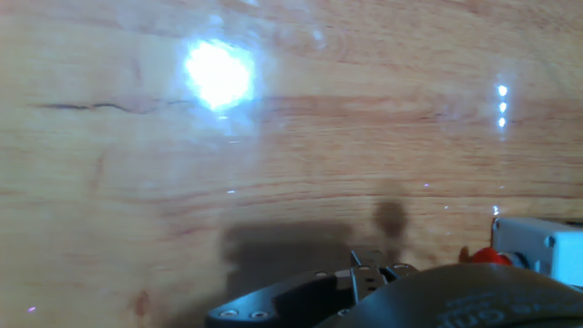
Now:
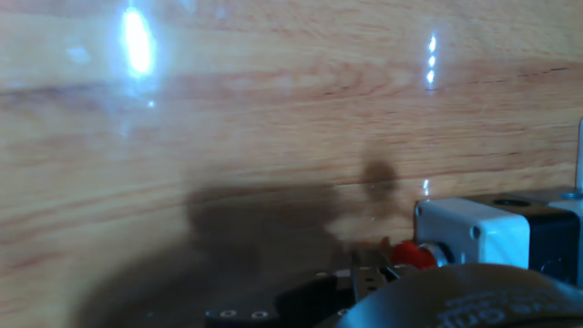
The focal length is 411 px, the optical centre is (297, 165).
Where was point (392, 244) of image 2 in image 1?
[470, 253]
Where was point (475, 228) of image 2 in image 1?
[550, 238]
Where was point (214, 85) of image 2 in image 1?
[333, 105]
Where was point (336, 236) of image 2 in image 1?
[422, 240]
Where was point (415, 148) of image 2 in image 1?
[496, 171]
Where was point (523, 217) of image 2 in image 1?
out of view
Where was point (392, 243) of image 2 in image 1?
[470, 252]
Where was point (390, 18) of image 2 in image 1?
[480, 59]
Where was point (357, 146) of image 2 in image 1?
[445, 164]
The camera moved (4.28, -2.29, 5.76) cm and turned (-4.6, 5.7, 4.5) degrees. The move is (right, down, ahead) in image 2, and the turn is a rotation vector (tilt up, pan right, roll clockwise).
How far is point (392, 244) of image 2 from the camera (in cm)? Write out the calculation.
In image 1: (470, 253)
Lens distortion: small
With the camera's turn undone = (470, 253) rotated by (4.6, -5.7, -4.5) degrees = (427, 205)
Parallax in y = 205 − 244 = -39 px
Pixels from centre = 205 − 165 = 40 px
Depth = (focal length × move down − pixels from centre × move ahead) / parallax = (411 × (-2.29) − 40 × 5.76) / (-39) = (-941.19 − 230.4) / (-39) = -1171.59 / (-39) = 30.0 cm
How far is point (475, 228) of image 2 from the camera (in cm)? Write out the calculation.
In image 1: (550, 238)
Lens distortion: small
With the camera's turn undone = (550, 238) rotated by (4.6, -5.7, -4.5) degrees = (498, 184)
Parallax in y = 184 − 228 = -44 px
Pixels from centre = 184 − 165 = 19 px
Depth = (focal length × move down − pixels from centre × move ahead) / parallax = (411 × (-2.29) − 19 × 5.76) / (-44) = (-941.19 − 109.44) / (-44) = -1050.63 / (-44) = 23.9 cm
